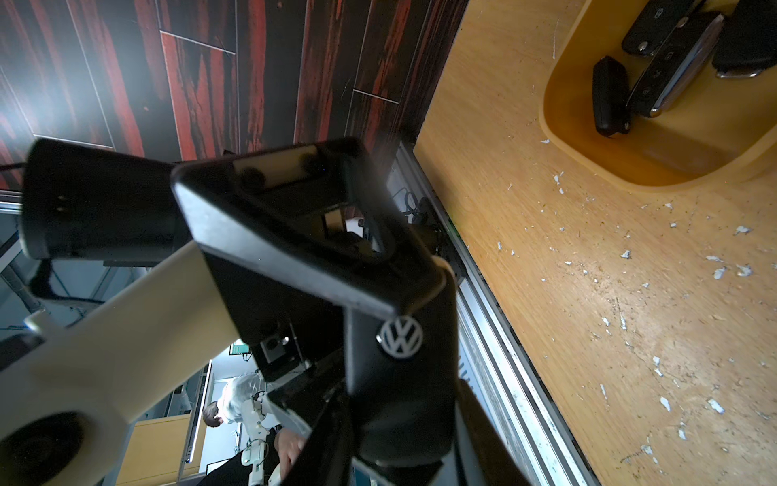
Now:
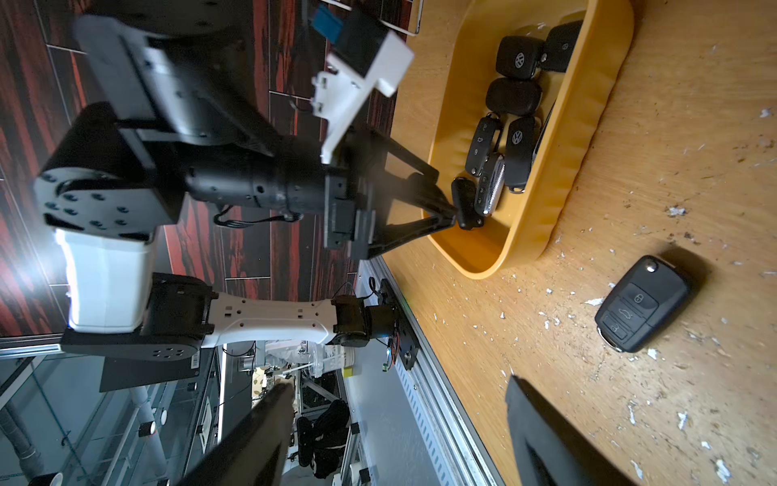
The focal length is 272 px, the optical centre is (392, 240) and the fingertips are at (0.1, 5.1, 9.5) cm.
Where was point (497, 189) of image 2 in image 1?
[685, 73]
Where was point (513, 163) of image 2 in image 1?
[744, 28]
